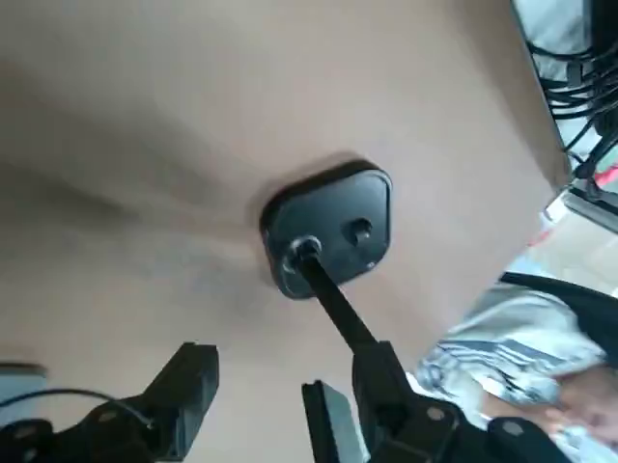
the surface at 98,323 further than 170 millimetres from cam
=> Yes
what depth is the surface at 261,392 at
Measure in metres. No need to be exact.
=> 0.45 metres
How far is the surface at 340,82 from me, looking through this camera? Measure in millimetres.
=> 270 millimetres
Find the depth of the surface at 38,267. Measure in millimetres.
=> 237 millimetres
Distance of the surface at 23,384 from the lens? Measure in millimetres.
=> 268 millimetres
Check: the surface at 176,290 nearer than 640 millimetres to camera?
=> Yes
